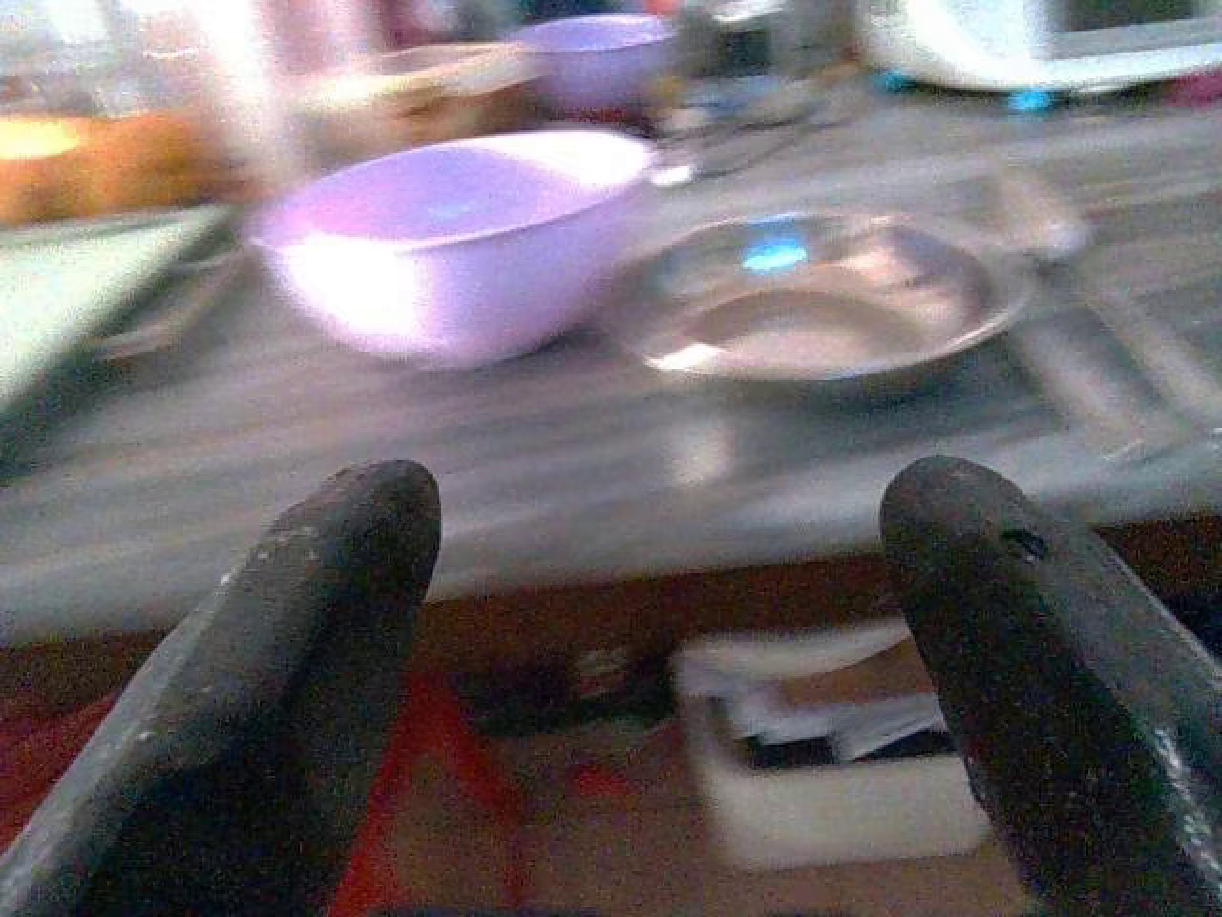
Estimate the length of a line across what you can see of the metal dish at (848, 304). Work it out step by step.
Physical size ~ 13.2 cm
Opposite edges: (621, 304), (1026, 304)
Size in pixels = 1026 - 621 = 405 px
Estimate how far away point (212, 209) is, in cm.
43.4
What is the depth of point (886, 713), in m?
0.675
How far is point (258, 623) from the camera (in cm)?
6.3
